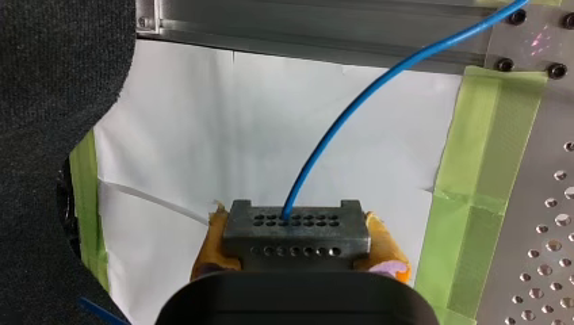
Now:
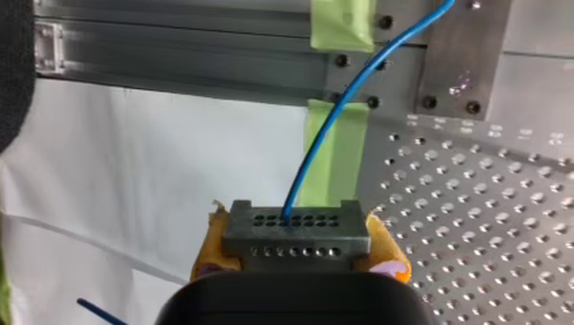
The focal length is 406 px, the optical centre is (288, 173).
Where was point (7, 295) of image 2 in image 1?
[105, 261]
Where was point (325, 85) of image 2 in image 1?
[490, 49]
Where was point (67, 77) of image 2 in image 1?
[168, 39]
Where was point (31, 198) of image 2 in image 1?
[128, 166]
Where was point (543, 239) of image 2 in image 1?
out of view
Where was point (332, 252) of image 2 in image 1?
moved
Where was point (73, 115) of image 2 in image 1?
[174, 80]
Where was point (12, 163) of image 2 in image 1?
[109, 129]
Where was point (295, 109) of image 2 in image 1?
[444, 77]
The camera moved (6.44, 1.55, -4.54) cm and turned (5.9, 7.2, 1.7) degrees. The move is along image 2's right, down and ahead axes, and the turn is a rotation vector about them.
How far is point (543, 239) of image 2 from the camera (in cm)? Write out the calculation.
Same point in image 1: out of view, so can't triangulate
Depth ≈ 31.1 cm
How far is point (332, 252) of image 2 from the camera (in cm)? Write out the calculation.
Same point in image 1: it moved, so can't triangulate
Depth ≈ 12.3 cm
